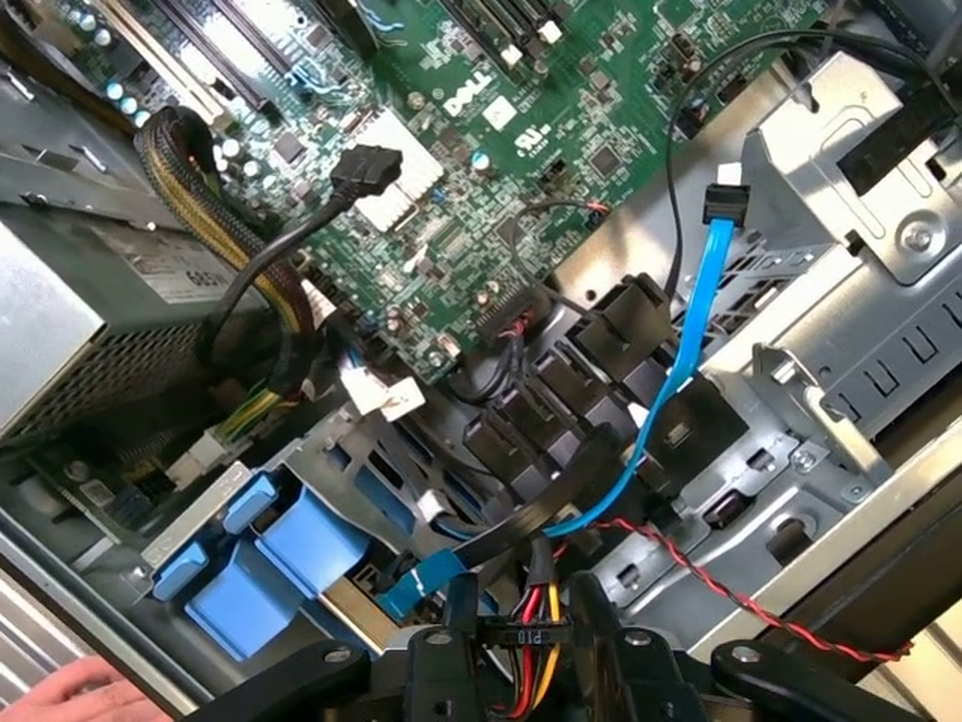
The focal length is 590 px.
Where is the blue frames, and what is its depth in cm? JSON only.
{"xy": [287, 558], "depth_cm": 18.1}
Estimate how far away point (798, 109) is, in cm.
21.6
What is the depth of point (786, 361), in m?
0.17
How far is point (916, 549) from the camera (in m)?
0.17
